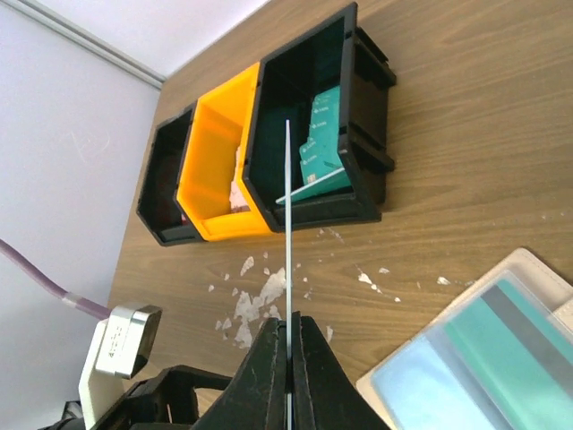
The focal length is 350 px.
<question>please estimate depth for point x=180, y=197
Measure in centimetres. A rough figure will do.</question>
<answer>41cm.</answer>
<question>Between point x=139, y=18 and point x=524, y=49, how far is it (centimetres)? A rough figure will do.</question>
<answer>67cm.</answer>
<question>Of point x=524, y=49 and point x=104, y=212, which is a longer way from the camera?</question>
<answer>Point x=104, y=212.</answer>
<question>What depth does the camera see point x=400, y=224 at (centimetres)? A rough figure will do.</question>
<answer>29cm.</answer>
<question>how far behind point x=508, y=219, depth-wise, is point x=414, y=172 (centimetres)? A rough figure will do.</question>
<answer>6cm.</answer>
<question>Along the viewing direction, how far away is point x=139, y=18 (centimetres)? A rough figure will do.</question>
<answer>67cm.</answer>
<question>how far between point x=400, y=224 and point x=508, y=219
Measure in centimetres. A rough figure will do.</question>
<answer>8cm.</answer>
